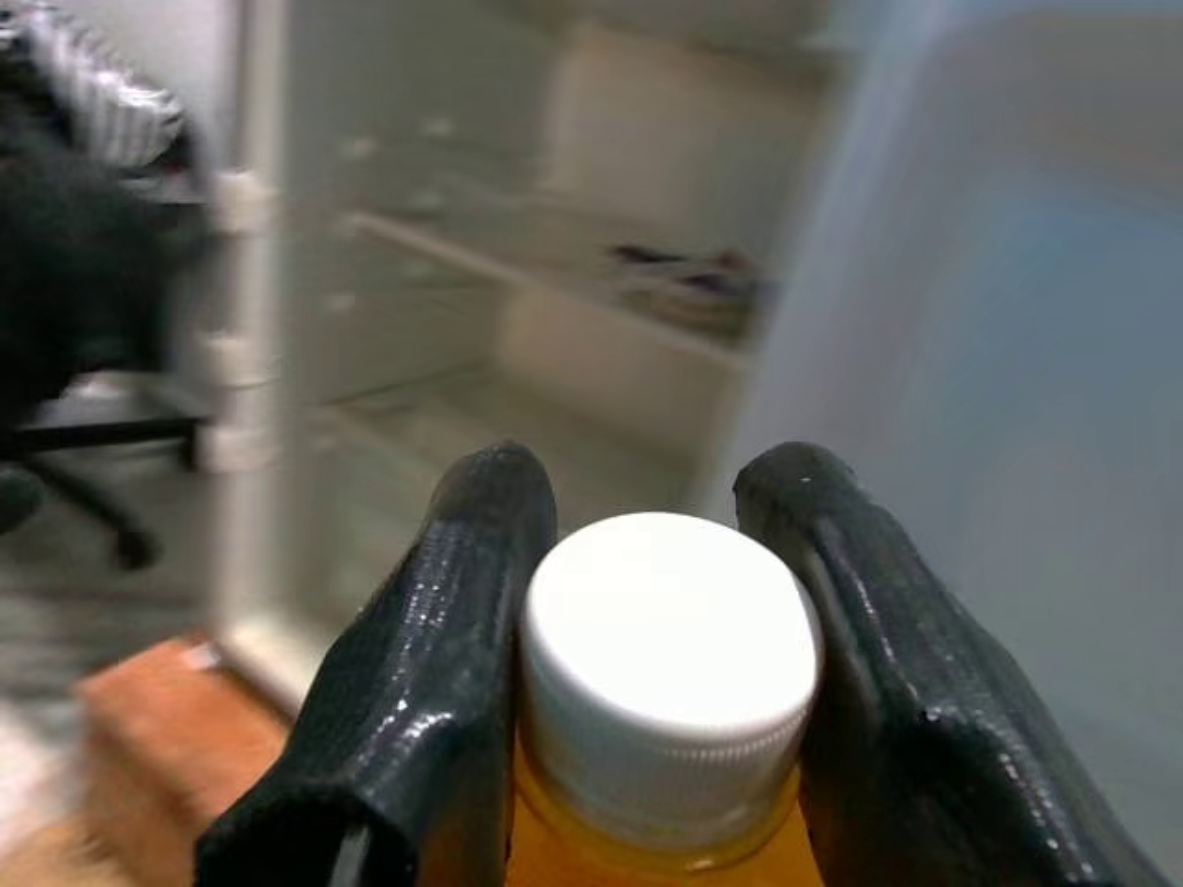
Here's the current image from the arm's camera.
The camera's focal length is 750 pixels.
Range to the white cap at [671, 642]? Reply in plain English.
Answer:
The white cap at [671, 642] appears at a camera distance of 65mm.
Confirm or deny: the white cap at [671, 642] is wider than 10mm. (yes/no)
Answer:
Yes.
